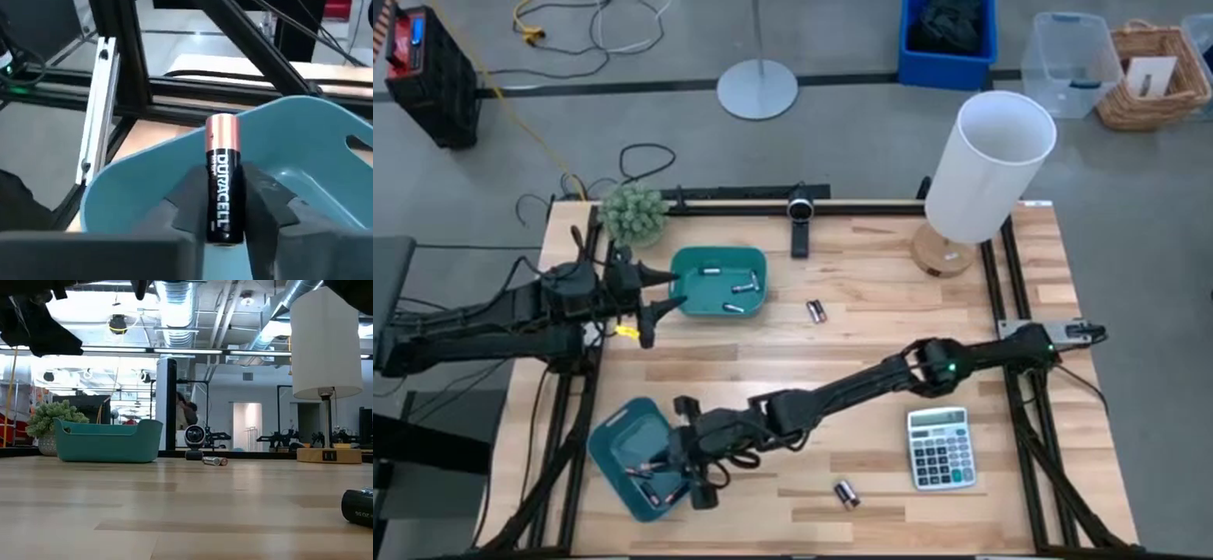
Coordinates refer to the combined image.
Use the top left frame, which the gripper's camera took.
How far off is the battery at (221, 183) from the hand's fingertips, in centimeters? Approximately 1.8 centimeters.
